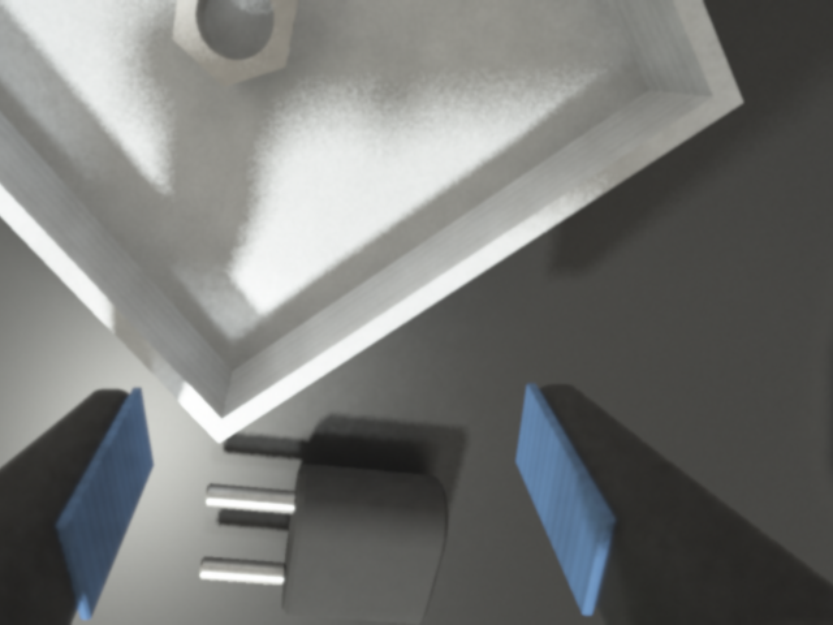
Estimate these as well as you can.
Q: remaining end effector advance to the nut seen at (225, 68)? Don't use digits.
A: sixteen millimetres
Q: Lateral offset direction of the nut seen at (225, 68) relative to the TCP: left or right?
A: left
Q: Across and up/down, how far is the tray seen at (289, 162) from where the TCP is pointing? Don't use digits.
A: left seven millimetres, then up thirty-five millimetres
